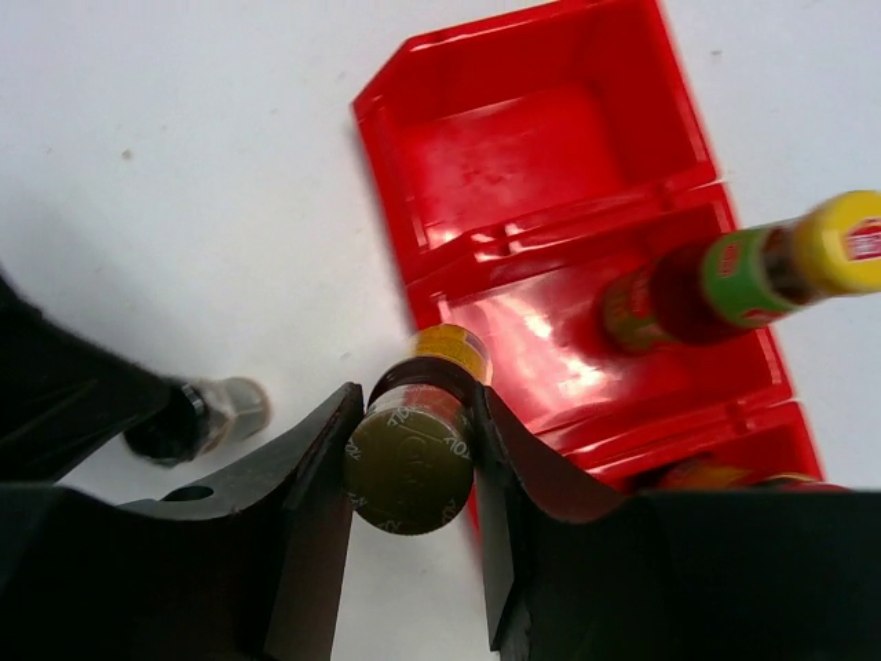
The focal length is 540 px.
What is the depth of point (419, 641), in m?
0.335
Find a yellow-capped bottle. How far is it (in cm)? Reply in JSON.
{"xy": [750, 276], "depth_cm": 20.0}
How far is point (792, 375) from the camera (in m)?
0.355
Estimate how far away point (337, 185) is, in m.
0.359
